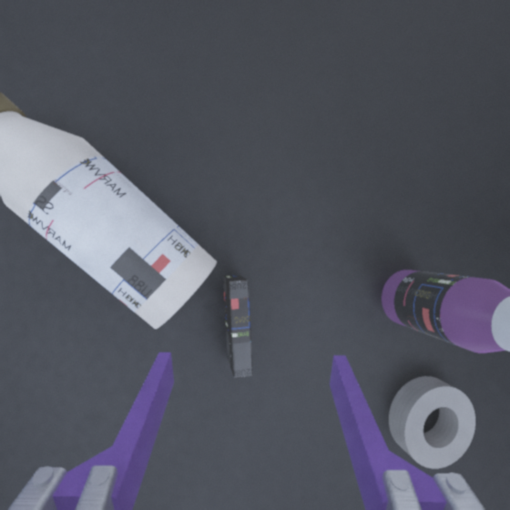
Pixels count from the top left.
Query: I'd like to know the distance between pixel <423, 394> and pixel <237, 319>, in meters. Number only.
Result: 0.16
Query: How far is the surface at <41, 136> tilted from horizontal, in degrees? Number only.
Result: 42
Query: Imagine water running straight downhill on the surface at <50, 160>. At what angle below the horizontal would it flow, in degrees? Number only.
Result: 17
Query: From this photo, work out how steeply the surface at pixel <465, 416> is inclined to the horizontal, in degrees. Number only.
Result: 0
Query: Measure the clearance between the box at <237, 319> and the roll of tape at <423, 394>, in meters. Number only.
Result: 0.13
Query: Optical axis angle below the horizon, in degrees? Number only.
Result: 77
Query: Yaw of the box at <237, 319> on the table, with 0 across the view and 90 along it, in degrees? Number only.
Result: 87
